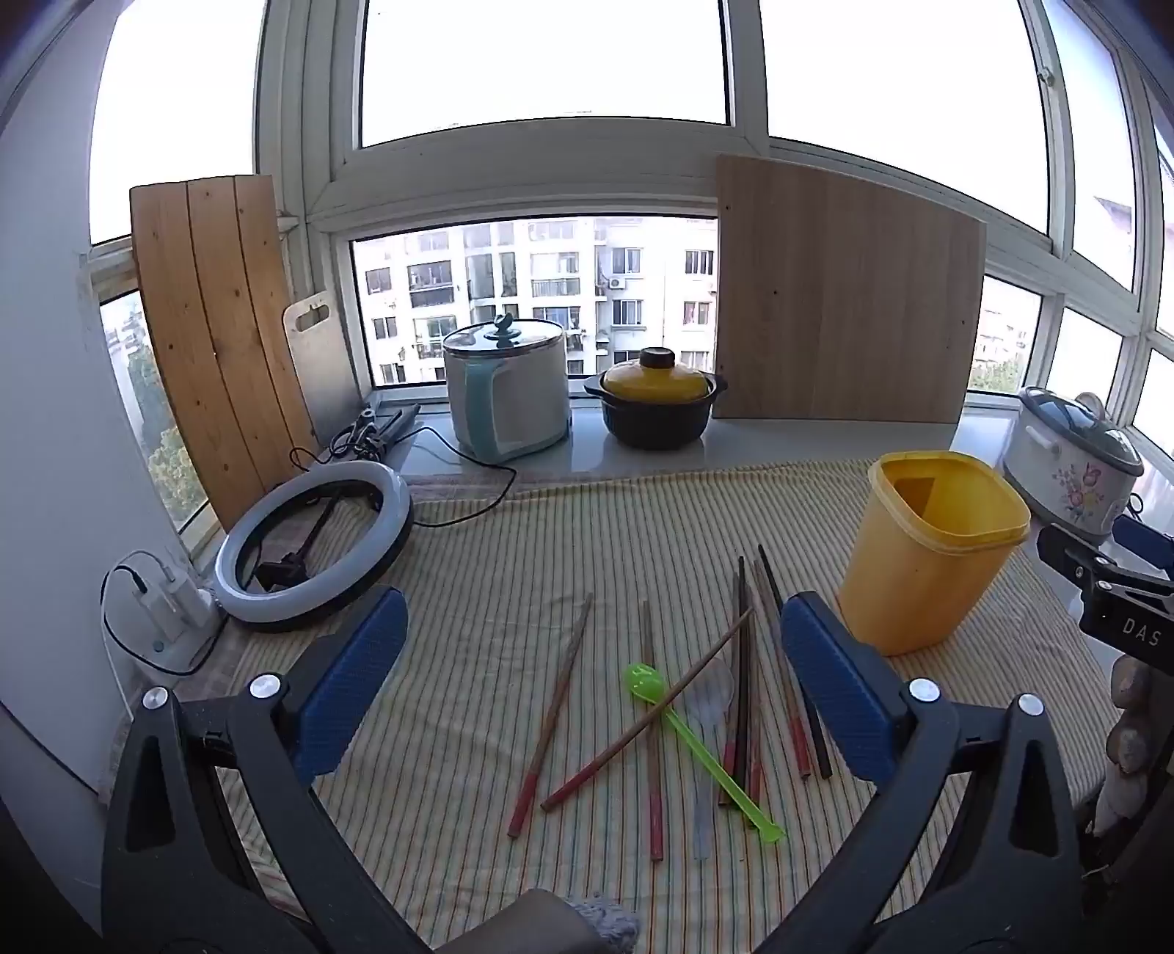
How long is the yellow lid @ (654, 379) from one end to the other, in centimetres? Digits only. 13.9
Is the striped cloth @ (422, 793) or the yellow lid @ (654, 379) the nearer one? striped cloth
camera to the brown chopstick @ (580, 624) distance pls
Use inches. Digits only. 13.8
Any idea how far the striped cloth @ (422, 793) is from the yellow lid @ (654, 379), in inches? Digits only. 20.4
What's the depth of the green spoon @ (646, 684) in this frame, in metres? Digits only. 0.293
